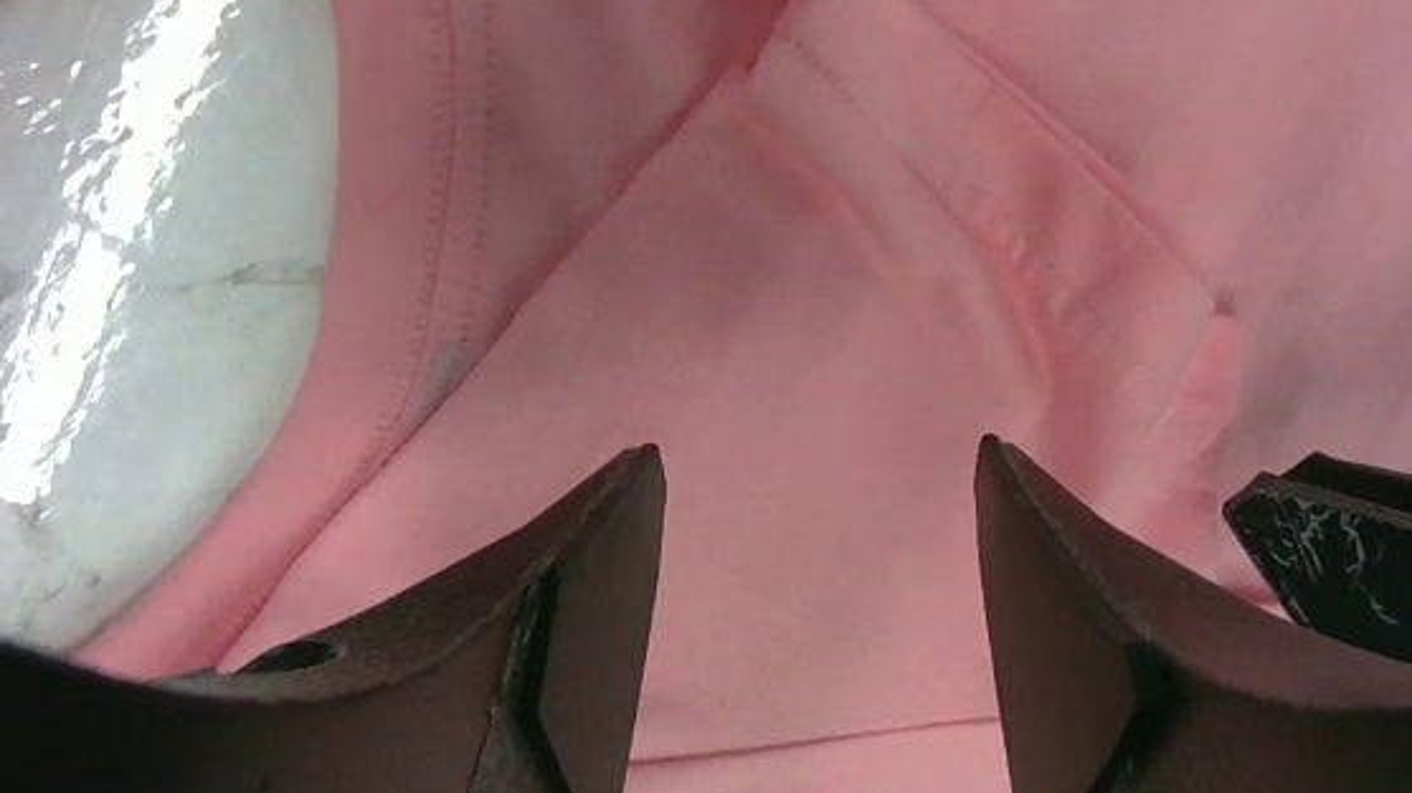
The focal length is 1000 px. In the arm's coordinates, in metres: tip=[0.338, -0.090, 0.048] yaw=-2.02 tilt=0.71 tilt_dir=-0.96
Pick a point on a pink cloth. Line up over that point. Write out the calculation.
Pink cloth: pixel (837, 102)
Where the gripper would land: (740, 398)
Gap right in the image ≈ 0.017 m
Gap up in the image ≈ 0.052 m
Image right, in the arm's axes = (cos(yaw), sin(yaw)) = (cos(-2.02), sin(-2.02)) = (-0.434, -0.901)
Image up, in the arm's axes = (-sin(yaw), cos(yaw)) = (0.901, -0.434)
Move = gap right · image right + gap up · image up = 0.017 · (-0.434, -0.901) + 0.052 · (0.901, -0.434) = (0.039, -0.038) m
Goal = tip + move = (0.338, -0.090) + (0.039, -0.038) = (0.377, -0.128) m
Distance to move = √(0.039² + (-0.038)²) = 0.054 m
Lined up already (within 0.02 m)? 0.054 ≥ 0.02, so no
